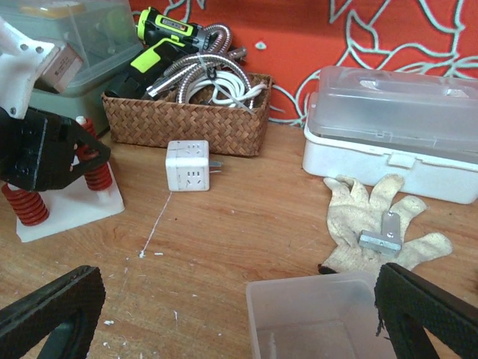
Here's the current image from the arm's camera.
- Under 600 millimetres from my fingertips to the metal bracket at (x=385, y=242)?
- Yes.
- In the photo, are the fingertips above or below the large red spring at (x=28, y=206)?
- Below.
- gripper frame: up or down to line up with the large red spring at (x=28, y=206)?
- Down.
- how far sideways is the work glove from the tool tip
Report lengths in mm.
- 153 millimetres to the right.
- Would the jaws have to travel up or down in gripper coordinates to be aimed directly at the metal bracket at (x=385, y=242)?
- Down.
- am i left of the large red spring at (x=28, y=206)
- No.
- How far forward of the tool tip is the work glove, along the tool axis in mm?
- ~258 millimetres.
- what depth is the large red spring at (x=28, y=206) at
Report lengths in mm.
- ~321 millimetres.
